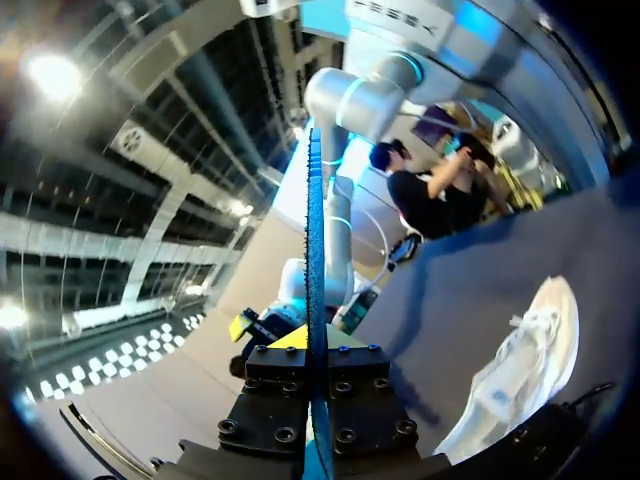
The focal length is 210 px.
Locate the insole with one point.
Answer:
[315, 281]

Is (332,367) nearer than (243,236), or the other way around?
(332,367)

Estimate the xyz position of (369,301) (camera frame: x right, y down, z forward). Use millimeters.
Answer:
(456, 504, 1799)

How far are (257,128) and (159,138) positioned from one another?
2.865m

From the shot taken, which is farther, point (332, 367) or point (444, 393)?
point (444, 393)

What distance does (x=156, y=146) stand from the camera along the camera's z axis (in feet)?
9.980

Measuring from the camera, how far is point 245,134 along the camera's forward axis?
196.74 inches

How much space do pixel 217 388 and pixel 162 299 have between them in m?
5.567

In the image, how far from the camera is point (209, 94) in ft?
11.100

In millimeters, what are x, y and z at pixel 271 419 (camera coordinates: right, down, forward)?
(-15, 56, 49)

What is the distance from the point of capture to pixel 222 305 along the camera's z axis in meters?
2.515

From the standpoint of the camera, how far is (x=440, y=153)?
6.995 ft

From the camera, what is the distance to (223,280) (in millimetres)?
6927

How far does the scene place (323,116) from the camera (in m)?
0.383

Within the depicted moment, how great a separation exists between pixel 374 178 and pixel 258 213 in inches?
213.73

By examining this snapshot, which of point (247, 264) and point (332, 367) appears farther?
point (247, 264)

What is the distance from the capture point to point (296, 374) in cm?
6.9

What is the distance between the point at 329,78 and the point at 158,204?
5.339m
